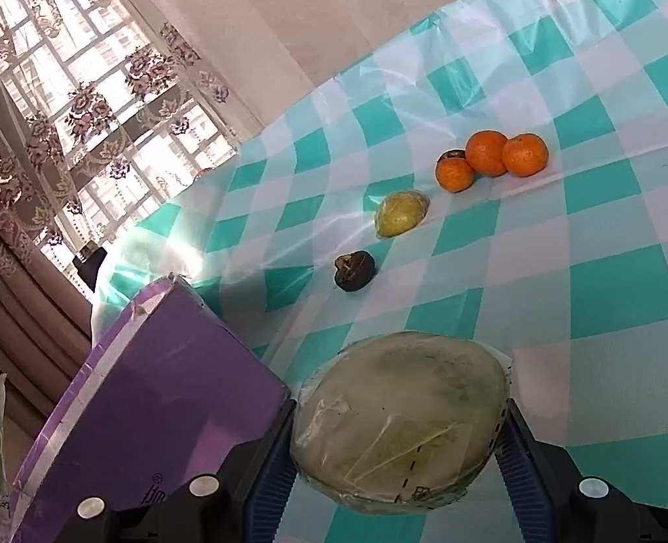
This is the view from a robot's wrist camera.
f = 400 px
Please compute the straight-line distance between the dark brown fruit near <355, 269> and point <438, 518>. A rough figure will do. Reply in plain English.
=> Somewhere around 230 millimetres.
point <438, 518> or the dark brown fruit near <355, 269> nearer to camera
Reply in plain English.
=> Point <438, 518> sits closer.
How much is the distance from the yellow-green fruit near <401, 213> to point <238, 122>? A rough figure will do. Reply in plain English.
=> roughly 1059 millimetres
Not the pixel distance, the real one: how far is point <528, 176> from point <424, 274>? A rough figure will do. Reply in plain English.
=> Approximately 130 millimetres.
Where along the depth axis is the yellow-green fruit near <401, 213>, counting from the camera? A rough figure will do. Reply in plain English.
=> Around 383 millimetres.
